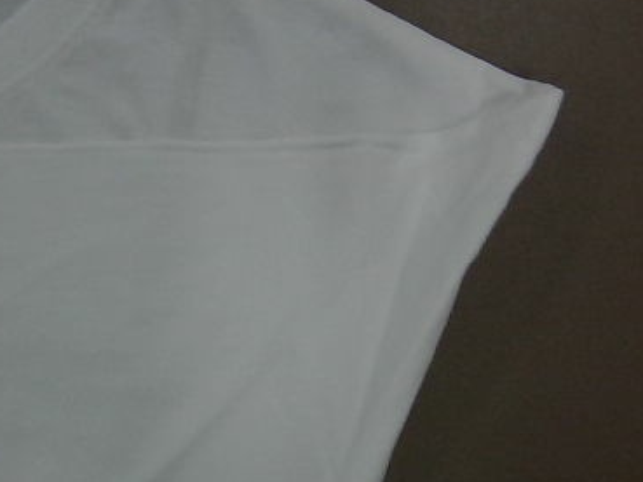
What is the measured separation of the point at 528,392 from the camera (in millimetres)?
309

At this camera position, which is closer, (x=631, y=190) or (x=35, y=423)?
(x=35, y=423)

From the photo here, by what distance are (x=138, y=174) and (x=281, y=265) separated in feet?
0.210

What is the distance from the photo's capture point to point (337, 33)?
0.315 m

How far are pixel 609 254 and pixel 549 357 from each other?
4.5 cm

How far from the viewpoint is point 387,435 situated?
298 mm

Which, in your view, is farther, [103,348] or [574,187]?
[574,187]

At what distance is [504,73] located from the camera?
0.316 meters

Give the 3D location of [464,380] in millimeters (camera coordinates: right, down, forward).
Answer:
(54, 53, 307)

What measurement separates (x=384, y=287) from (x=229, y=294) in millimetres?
58

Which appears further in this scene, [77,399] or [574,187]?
[574,187]

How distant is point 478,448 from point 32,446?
0.547 feet

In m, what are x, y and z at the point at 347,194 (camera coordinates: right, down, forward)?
(0.010, -0.018, 0.307)

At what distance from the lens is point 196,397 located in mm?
294

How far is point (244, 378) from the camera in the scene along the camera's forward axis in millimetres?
296

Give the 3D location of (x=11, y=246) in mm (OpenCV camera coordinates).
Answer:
(-116, 2, 294)

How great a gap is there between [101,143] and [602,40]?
0.195 meters

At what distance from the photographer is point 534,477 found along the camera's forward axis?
0.306 m

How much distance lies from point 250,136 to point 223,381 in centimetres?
9.3

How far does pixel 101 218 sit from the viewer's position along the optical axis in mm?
299

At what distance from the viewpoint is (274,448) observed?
0.294 metres
